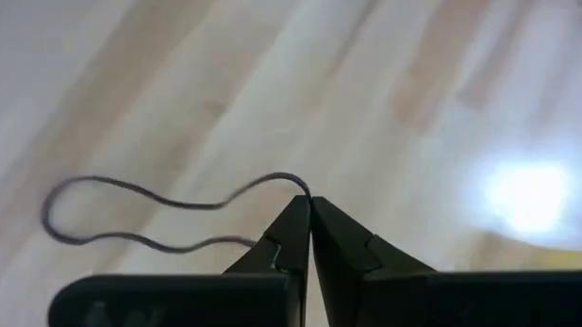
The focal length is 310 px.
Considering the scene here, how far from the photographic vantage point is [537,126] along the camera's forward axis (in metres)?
0.269

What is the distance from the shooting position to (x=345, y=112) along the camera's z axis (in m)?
0.209

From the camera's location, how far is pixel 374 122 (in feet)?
0.710

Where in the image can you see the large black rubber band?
(128, 204)

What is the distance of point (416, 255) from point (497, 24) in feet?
0.680

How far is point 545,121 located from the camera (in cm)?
27.3

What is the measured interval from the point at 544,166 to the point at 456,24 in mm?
148

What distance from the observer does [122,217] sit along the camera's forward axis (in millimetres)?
164

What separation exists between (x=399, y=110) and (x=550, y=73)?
17.2 centimetres

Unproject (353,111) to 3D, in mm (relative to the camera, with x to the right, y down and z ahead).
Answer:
(43, -36, 211)

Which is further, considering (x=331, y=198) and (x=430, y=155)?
(x=430, y=155)

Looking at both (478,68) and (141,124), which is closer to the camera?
(141,124)

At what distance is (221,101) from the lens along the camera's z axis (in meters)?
0.183

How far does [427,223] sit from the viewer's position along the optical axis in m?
0.228

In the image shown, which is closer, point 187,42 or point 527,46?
point 187,42

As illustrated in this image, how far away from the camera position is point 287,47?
197 mm

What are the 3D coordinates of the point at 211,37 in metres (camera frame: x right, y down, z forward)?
(-0.048, -0.076, 0.182)

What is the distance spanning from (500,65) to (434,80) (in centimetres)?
7.4
